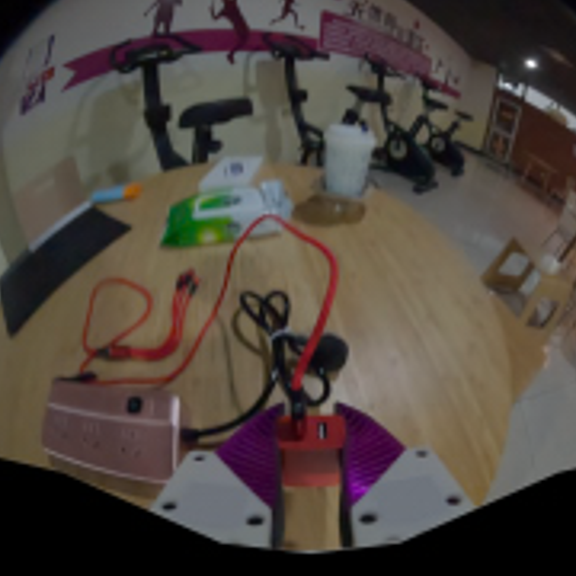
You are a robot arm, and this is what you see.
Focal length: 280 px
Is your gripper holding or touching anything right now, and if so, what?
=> Yes, a red USB plug or adapter with a cable attached appears to be between the gripper's fingers.
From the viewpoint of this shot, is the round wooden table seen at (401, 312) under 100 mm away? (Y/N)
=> N
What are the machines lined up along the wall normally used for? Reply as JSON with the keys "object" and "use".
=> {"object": "exercise bikes", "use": "indoor cycling workouts"}
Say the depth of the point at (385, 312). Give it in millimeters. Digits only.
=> 323
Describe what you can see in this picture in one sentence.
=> A round wooden table holds a pink power strip, red and black cables, a green and white packet and a pale cup, with a row of exercise bikes by a wall behind it.
